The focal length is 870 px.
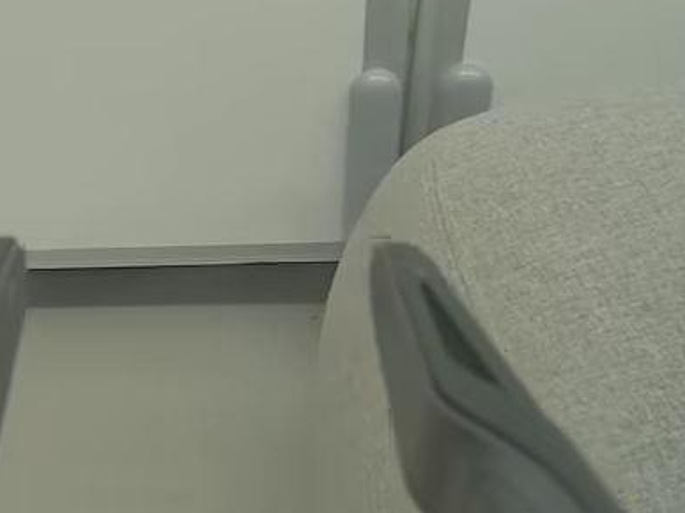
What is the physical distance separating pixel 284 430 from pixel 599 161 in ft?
1.33

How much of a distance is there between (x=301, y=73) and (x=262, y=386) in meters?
0.26

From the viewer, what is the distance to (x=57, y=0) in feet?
1.98

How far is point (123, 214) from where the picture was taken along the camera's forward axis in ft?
2.35

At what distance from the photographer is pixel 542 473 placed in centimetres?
8.2

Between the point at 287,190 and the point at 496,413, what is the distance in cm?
64.1

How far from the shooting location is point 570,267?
29.6 cm

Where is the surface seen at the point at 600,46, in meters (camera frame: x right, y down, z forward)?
(0.187, -0.156, 0.682)

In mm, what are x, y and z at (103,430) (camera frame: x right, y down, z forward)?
(-187, 138, 668)

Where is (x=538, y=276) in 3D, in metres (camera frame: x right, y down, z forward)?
(0.061, 0.006, 0.297)

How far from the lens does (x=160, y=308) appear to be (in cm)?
79.3

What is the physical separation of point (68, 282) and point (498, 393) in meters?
0.78

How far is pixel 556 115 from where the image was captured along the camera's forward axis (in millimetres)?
382

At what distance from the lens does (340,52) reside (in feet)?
2.16

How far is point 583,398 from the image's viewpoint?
255 millimetres

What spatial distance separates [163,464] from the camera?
2.123ft

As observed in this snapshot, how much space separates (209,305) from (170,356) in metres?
0.08
